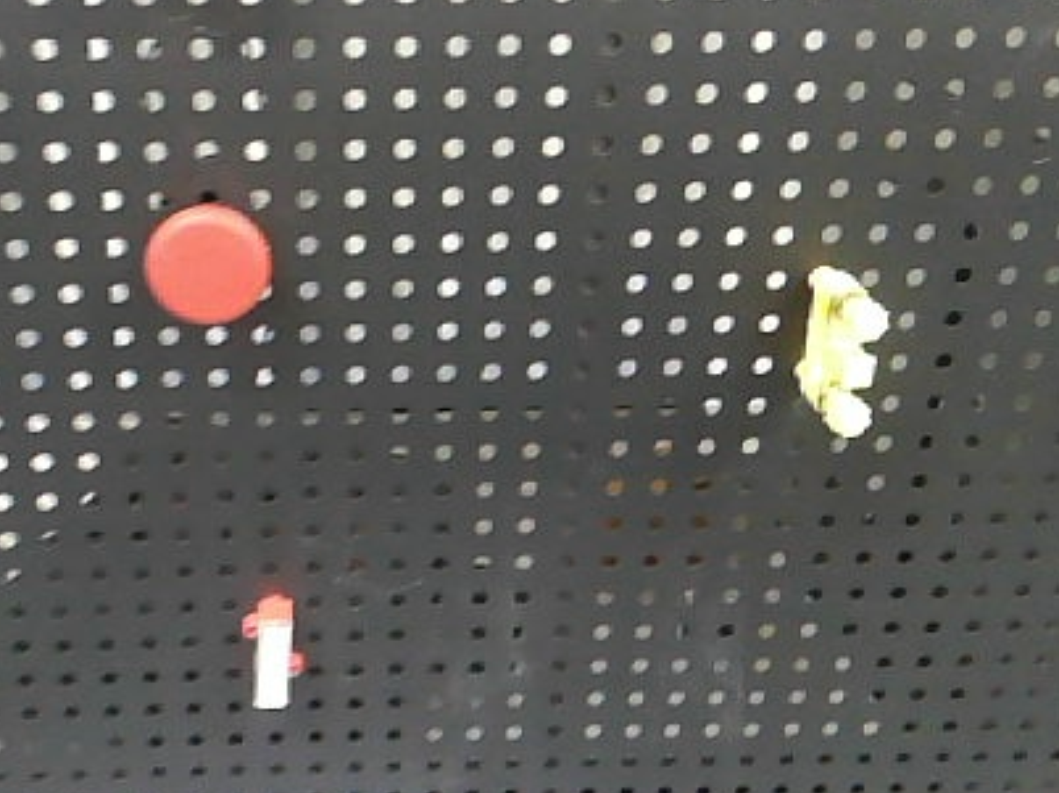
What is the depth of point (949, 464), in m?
0.475
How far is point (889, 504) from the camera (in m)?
0.482
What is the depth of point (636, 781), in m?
0.531
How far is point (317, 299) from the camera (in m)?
0.436
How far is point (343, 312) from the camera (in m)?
0.437
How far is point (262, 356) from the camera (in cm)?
44.4
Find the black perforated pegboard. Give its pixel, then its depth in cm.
(90, 391), 44.6 cm
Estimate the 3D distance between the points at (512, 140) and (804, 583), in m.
0.208
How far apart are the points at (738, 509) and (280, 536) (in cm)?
16.9
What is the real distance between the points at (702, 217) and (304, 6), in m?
0.146
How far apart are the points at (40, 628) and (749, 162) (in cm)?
30.2
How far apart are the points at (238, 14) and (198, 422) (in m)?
0.138
